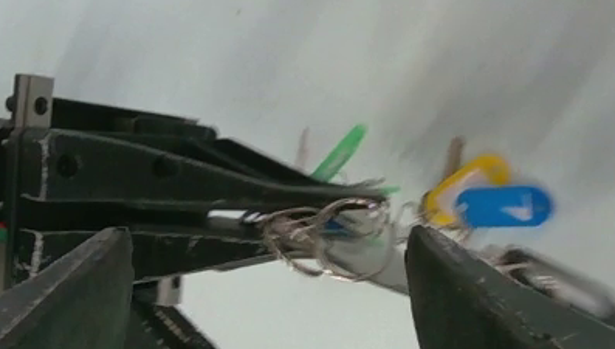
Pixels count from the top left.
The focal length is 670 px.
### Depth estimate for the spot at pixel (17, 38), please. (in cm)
59.5 cm

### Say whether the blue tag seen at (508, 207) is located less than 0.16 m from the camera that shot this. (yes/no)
No

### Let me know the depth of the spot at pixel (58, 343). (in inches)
3.7 in

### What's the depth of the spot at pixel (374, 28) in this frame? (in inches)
16.4 in

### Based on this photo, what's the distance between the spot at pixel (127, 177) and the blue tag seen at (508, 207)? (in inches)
8.6 in

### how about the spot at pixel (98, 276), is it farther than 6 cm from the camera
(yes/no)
Yes

